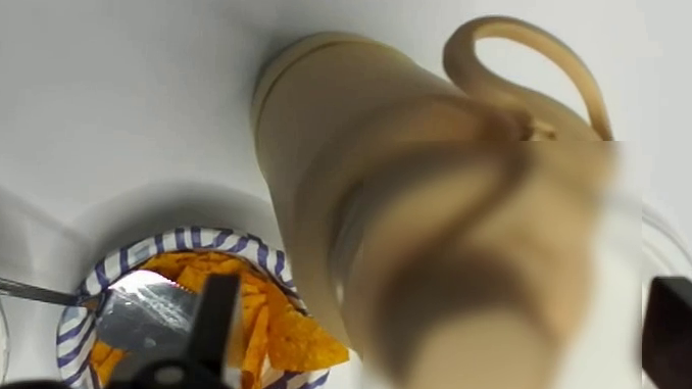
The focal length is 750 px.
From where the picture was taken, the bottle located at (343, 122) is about 249 mm away.
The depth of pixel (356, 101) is 259 mm.
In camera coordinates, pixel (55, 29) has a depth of 379 mm.
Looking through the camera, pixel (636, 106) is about 455 mm away.
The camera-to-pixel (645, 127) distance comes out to 460 mm.
